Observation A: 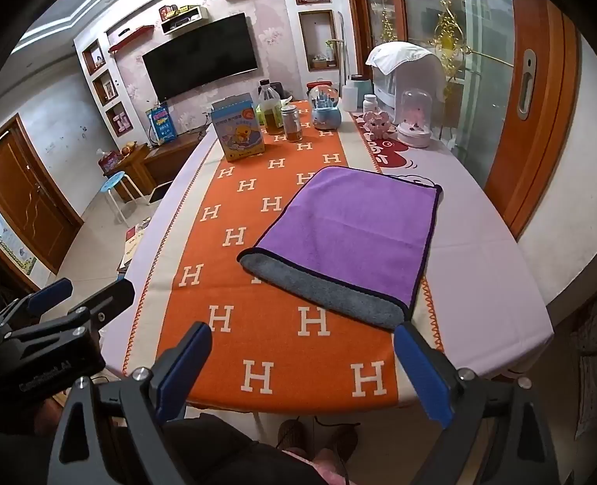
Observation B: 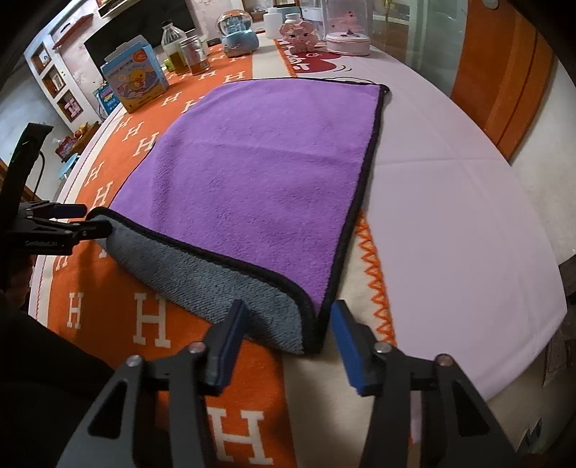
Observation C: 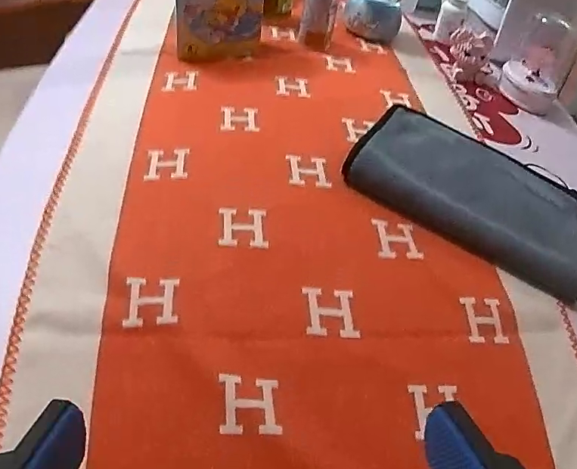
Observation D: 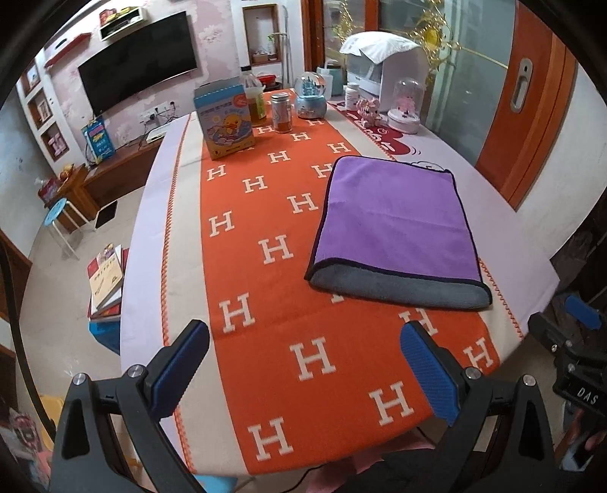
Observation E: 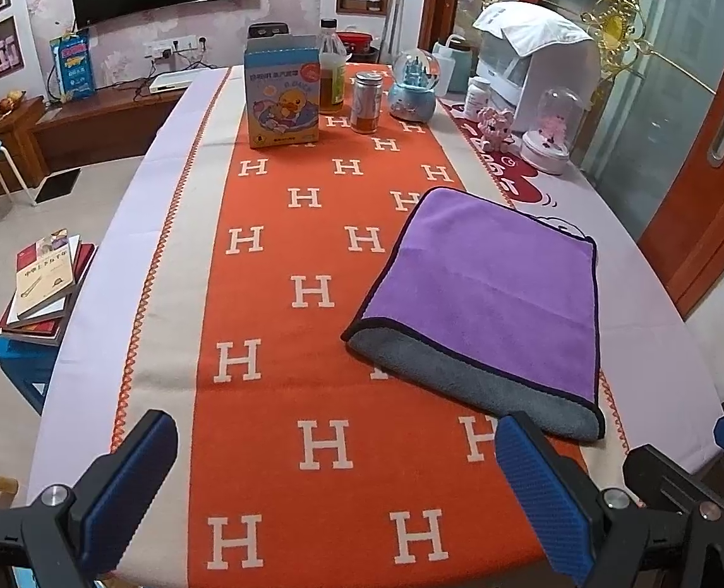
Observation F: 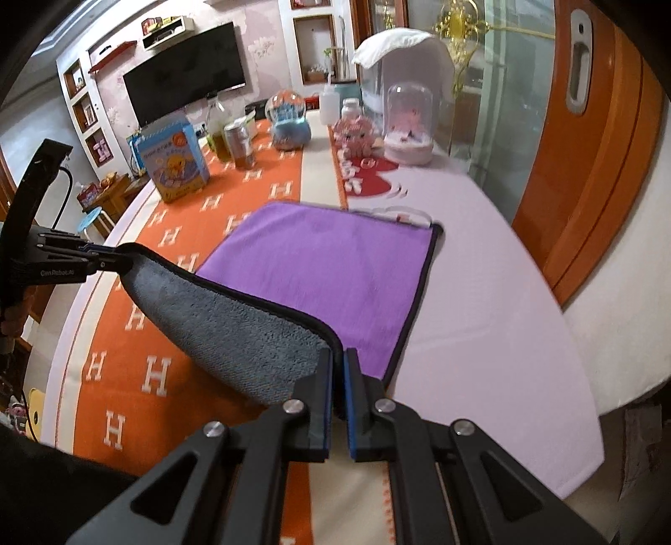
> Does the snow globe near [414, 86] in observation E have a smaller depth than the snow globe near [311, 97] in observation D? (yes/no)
No
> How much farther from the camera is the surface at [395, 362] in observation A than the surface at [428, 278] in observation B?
0.129 m
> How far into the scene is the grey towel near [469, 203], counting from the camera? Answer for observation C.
Around 0.471 m
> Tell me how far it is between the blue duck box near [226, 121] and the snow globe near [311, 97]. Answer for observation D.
Around 0.279 m
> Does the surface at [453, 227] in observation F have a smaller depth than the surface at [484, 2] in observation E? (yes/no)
Yes
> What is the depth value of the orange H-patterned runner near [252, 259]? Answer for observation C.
Around 0.406 m
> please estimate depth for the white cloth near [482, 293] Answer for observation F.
Around 0.266 m
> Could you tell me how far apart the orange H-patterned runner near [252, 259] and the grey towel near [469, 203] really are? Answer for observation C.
Around 0.240 m
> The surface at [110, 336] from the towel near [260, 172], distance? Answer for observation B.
Around 0.211 m
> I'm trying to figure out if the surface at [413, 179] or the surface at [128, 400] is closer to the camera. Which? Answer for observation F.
The surface at [128, 400]
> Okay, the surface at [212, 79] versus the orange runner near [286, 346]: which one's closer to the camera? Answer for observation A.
The orange runner near [286, 346]
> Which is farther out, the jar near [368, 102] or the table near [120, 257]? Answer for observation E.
The jar
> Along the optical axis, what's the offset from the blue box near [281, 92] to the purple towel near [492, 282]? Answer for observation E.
Around -0.091 m
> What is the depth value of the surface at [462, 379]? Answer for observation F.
Around 0.211 m
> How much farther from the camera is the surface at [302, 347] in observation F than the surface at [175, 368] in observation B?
0.074 m
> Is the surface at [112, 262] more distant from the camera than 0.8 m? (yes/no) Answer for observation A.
Yes
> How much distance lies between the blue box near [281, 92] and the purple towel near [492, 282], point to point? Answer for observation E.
Around 0.424 m
